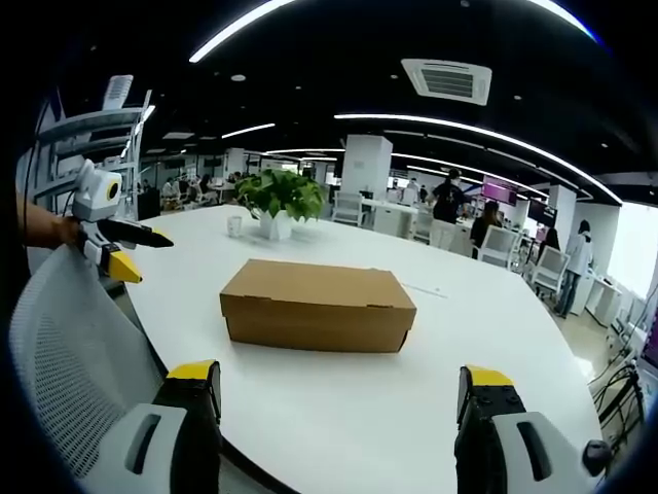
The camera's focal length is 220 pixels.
(1) How far off is the spot at x=489, y=420 from whoever took this picture?
Solution: 0.05 m.
(2) Need depth of the spot at x=435, y=348 from the camera.
Solution: 0.36 m.
(3) How far away from the viewer does the spot at x=445, y=226 sit?
Solution: 2.69 m.
(4) Now find how far the spot at x=489, y=420 is from the spot at x=411, y=95.
Solution: 3.98 m.
(5) Taking depth into account, what's the distance between the spot at x=181, y=291 and the spot at x=498, y=237?
Solution: 2.78 m.
